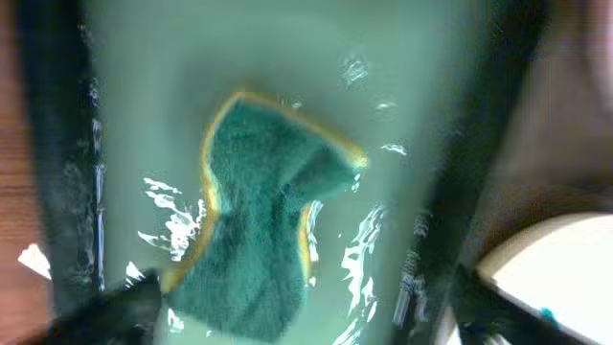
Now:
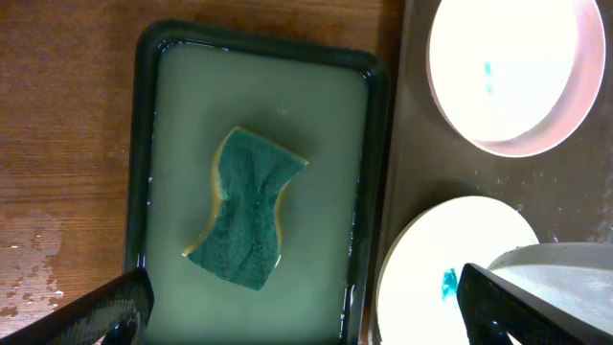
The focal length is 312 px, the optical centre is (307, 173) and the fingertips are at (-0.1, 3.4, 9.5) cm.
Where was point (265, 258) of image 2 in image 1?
[285, 301]
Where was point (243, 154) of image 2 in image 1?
[252, 141]
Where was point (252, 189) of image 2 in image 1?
[268, 199]
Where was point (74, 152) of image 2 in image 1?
out of view
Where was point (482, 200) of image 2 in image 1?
out of view
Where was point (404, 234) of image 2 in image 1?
[505, 263]
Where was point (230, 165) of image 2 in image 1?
[229, 164]
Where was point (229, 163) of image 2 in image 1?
[228, 161]
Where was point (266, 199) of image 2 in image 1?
[286, 218]
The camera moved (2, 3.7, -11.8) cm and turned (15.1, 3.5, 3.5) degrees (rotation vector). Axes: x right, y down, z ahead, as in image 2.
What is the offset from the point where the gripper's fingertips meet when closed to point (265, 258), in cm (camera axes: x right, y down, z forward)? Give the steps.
Match in image 1: (285, 301)
Lens distortion: small
With the camera's turn undone = (285, 301) rotated by (-15.1, -3.5, -3.5) degrees = (272, 415)
Shift in y = 415 − 258 = 157 px
Pixels from centre = 415 − 173 = 242 px
Depth = (focal length × move down − pixels from centre × move ahead) / shift = (312 × 3.7 − 242 × (-11.8)) / 157 = (1154.4 − (-2855.6)) / 157 = 4010 / 157 = 25.5 cm
Right of the camera = (x − centre x) × depth / focal length = (265 − 307) × 25.5 / 312 = -3.4 cm
Down from the camera = (y − centre y) × depth / focal length = (258 − 173) × 25.5 / 312 = 6.9 cm
From the fingertips = (right, down, depth) − fingertips = (-3.4, 6.9, 25.5) − (-0.1, 3.4, 9.5) = (-3.3, 3.5, 16.0) cm
Between the fingers? no
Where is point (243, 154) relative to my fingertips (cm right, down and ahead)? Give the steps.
Match in image 1: (252, 141)
Lens distortion: small
With the camera's turn undone = (252, 141) rotated by (-15.1, -3.5, -3.5) degrees = (232, 228)
Shift in y = 228 − 154 = 74 px
Pixels from centre = 228 − 173 = 55 px
Depth = (focal length × move down − pixels from centre × move ahead) / shift = (312 × 3.7 − 55 × (-11.8)) / 74 = (1154.4 − (-649)) / 74 = 1803.4 / 74 = 24.4 cm
Right of the camera = (x − centre x) × depth / focal length = (243 − 307) × 24.4 / 312 = -5.0 cm
Down from the camera = (y − centre y) × depth / focal length = (154 − 173) × 24.4 / 312 = -1.5 cm
From the fingertips = (right, down, depth) − fingertips = (-5.0, -1.5, 24.4) − (-0.1, 3.4, 9.5) = (-4.9, -4.9, 14.9) cm
Between the fingers? no
